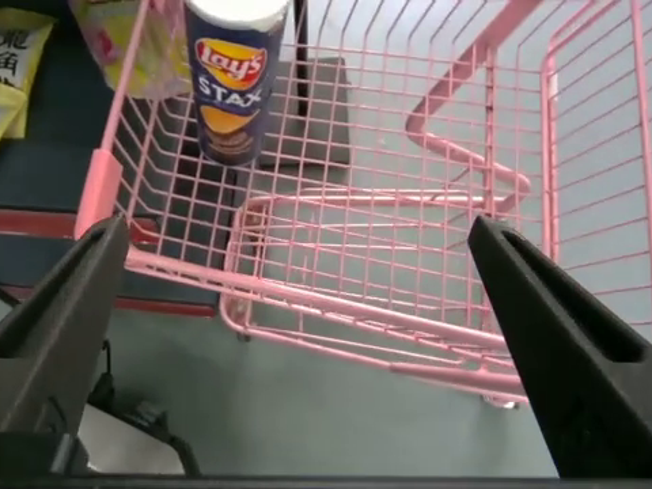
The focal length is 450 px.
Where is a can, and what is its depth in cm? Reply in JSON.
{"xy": [232, 26], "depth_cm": 25.2}
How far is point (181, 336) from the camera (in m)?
1.006
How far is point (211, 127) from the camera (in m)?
0.377
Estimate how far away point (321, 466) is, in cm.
94.2
